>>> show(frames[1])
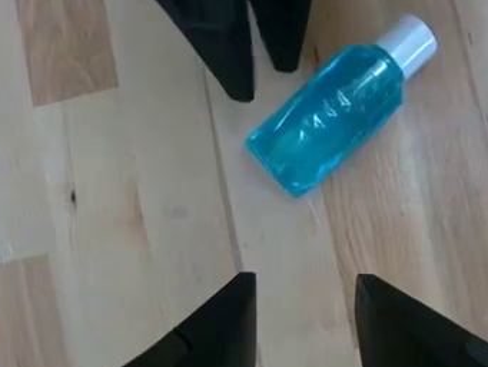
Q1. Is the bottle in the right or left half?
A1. right

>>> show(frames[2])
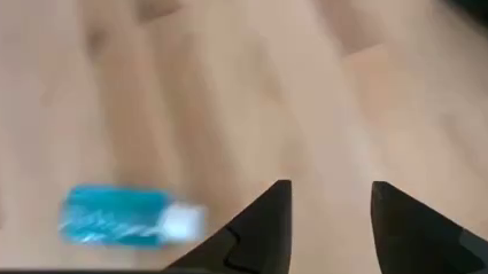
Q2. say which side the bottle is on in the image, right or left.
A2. left

